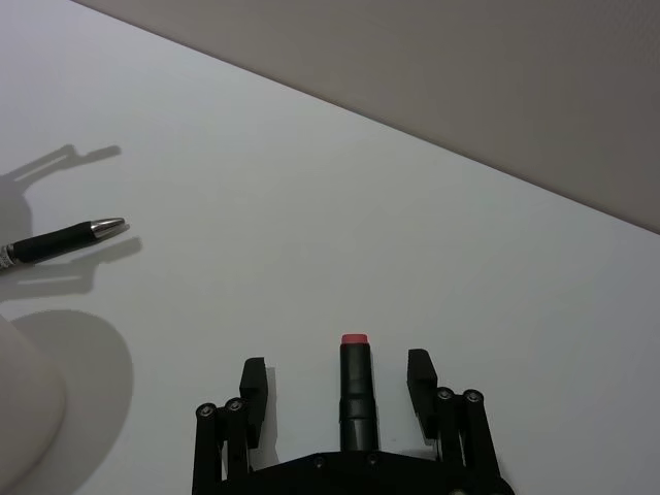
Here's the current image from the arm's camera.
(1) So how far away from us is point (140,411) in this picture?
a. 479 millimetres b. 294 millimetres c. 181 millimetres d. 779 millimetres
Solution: c.
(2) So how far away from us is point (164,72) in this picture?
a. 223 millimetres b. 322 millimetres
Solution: b.
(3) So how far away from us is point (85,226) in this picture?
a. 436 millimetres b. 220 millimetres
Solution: b.
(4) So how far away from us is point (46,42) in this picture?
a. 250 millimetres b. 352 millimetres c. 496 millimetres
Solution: b.
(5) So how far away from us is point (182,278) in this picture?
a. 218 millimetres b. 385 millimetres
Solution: a.
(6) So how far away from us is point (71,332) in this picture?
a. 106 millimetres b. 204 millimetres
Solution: b.
